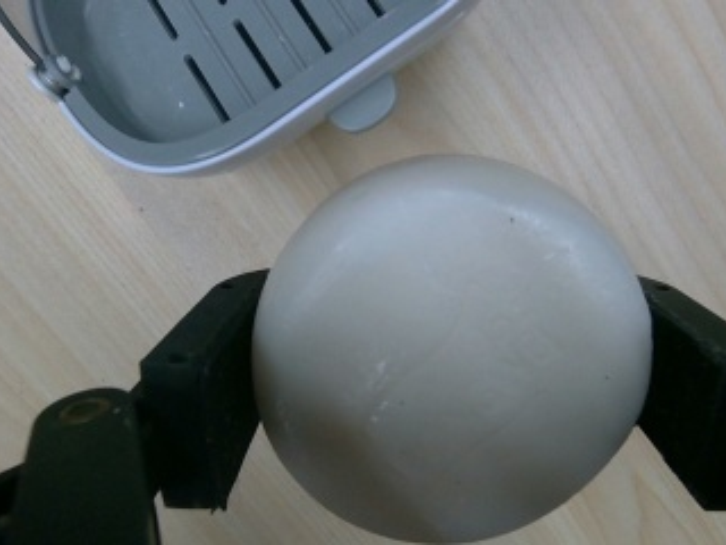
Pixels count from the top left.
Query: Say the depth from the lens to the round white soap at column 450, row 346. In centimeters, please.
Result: approximately 7.2 cm
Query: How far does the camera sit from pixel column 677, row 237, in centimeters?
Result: approximately 17.6 cm
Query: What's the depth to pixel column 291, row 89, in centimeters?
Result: approximately 14.9 cm
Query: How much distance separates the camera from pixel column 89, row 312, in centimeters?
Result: approximately 18.7 cm
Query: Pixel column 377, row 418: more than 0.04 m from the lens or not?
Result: yes
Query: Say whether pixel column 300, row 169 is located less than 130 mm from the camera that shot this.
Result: no
